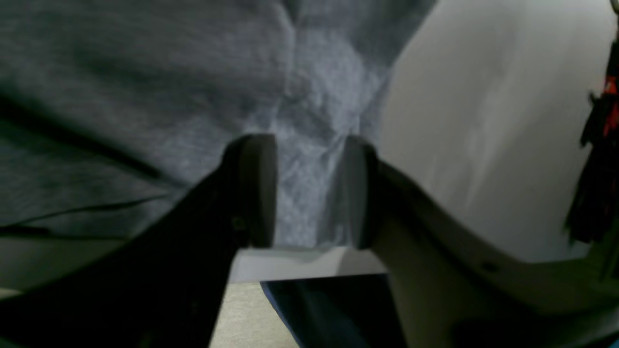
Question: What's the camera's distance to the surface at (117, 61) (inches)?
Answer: Roughly 5 inches

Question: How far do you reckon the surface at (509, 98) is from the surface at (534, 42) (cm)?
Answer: Roughly 7 centimeters

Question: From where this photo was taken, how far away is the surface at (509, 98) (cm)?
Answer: Roughly 31 centimeters

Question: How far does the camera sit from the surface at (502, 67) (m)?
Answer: Roughly 0.29 meters

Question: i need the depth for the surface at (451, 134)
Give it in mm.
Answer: Roughly 271 millimeters

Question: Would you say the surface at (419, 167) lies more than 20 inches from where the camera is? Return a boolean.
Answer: False

